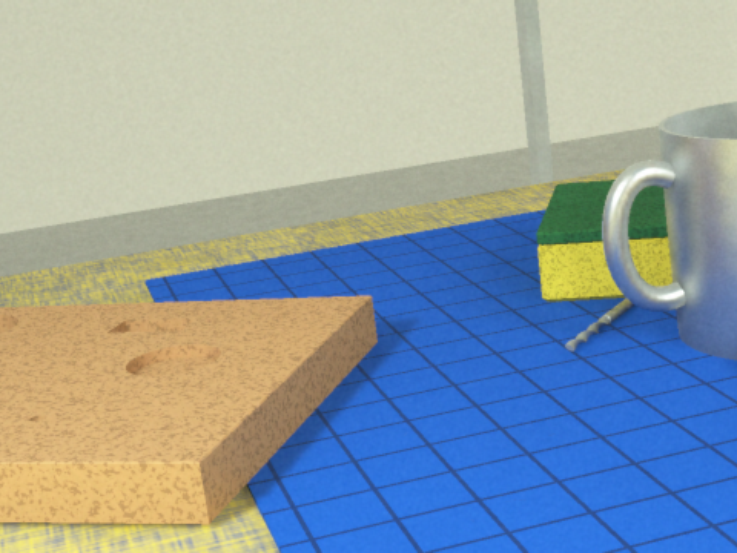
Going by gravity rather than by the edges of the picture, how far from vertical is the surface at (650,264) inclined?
0 degrees.

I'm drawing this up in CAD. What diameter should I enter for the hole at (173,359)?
3.6 centimetres.

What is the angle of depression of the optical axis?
15 degrees.

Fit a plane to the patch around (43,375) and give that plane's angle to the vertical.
90 degrees.

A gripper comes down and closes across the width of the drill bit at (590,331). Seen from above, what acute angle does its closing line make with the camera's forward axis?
58 degrees.

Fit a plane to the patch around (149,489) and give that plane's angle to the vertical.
0 degrees.

